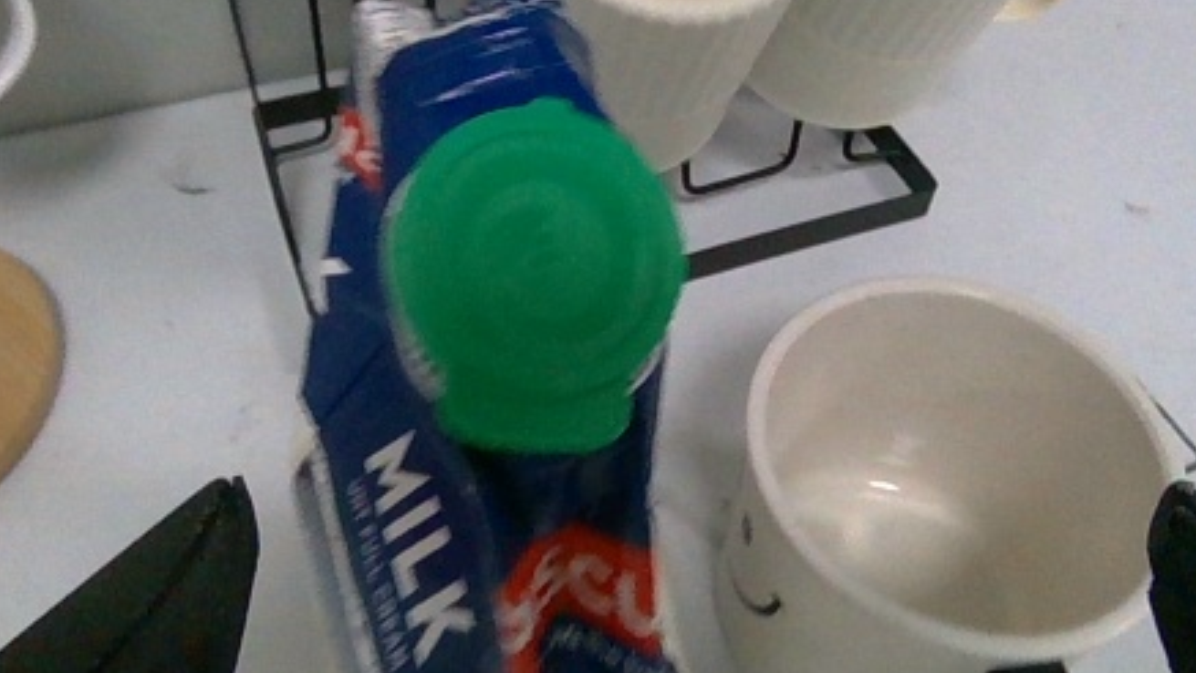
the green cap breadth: 2.8 centimetres.
